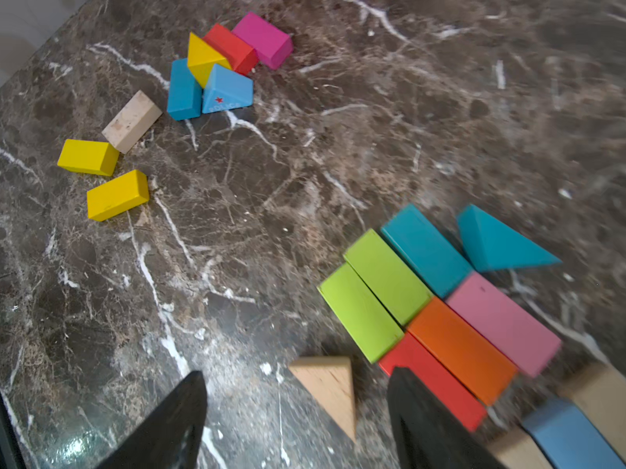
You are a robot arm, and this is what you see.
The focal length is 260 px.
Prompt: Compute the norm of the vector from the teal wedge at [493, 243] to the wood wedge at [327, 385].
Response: 13.4 cm

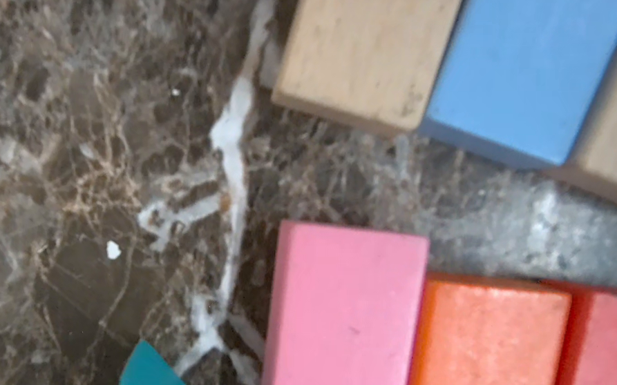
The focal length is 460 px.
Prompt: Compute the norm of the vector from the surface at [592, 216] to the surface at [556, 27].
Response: 4.3 cm

